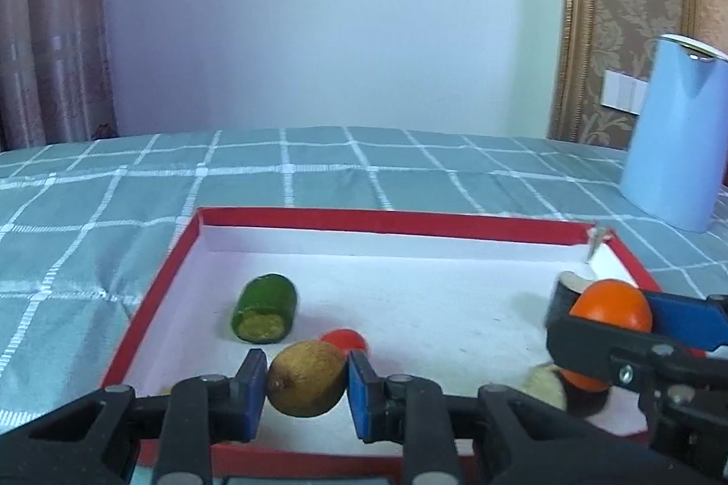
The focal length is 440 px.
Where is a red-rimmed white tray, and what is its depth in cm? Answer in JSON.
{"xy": [445, 298], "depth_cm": 27.3}
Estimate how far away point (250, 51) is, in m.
1.050
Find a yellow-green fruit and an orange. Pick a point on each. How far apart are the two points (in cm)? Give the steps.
Yellow-green fruit: at (309, 372), depth ≈ 13.7 cm
Orange: at (611, 301), depth ≈ 12.6 cm
Offset across the image ≈ 10.8 cm
Depth offset = 13.7 - 12.6 = 1.1 cm
Distance = √(offset across the image² + depth offset²) = √(10.8² + 1.1²) = 10.9 cm
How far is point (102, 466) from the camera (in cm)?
6.0
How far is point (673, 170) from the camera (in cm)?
38.3
